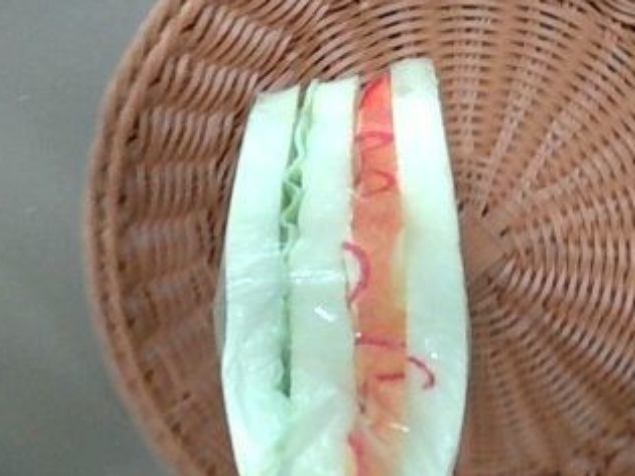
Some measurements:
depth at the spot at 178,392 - 33cm
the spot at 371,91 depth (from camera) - 19cm
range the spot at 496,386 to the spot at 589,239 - 8cm
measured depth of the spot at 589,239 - 32cm
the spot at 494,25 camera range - 31cm
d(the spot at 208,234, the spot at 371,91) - 17cm
